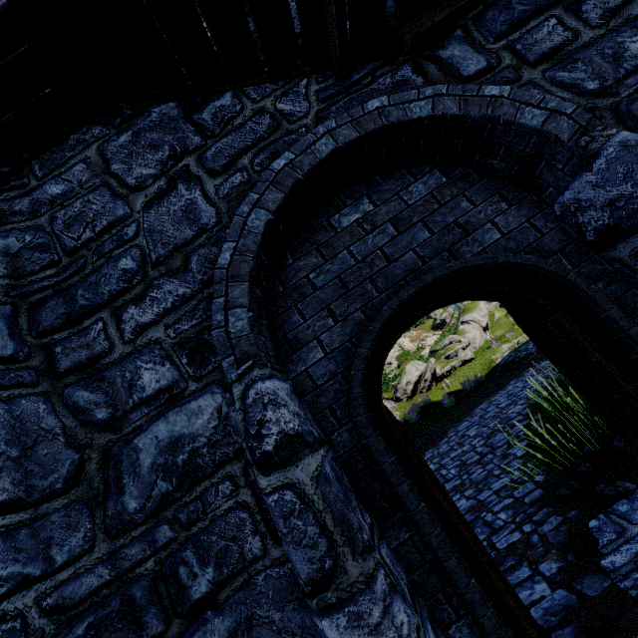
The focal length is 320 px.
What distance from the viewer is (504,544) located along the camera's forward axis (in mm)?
3965

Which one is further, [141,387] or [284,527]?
[141,387]

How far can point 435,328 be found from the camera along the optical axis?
131 ft

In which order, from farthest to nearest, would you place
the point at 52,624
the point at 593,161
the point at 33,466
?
the point at 593,161
the point at 33,466
the point at 52,624

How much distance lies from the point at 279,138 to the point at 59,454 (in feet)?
9.99

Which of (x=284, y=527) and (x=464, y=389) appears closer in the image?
(x=284, y=527)

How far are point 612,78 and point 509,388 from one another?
33.8 feet

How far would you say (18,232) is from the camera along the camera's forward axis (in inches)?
118

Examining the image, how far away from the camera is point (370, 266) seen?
298cm

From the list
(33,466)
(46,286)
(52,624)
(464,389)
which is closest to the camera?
(52,624)

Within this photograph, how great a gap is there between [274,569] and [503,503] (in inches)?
170

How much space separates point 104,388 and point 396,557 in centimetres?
259

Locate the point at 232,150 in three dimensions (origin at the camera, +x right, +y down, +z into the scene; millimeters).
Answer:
(-794, -1556, 2938)

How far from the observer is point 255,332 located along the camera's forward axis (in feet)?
8.04

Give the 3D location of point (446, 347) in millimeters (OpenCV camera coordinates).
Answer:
(8168, 1826, 20500)

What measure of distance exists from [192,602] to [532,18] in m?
5.25

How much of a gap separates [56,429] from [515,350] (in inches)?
705

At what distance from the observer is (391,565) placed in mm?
2086

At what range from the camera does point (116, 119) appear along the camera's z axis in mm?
3264

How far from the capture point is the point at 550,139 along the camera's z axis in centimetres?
243

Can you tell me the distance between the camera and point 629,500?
11.1 feet

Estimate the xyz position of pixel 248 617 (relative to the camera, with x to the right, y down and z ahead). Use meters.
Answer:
(-0.44, 1.88, 2.01)

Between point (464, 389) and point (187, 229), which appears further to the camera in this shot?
point (464, 389)
